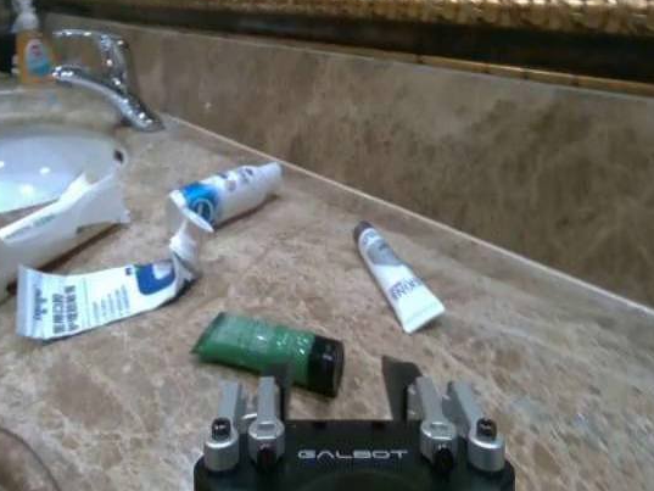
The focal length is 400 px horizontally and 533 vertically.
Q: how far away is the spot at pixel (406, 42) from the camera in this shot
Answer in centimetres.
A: It's 42.1 cm away.
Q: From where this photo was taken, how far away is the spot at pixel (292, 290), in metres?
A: Depth: 0.338 m.
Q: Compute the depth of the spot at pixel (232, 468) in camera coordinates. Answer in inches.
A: Close to 4.8 in.
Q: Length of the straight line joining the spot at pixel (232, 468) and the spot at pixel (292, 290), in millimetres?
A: Around 218 mm.
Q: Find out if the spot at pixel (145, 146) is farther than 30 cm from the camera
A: Yes
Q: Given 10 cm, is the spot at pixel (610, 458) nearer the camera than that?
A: No
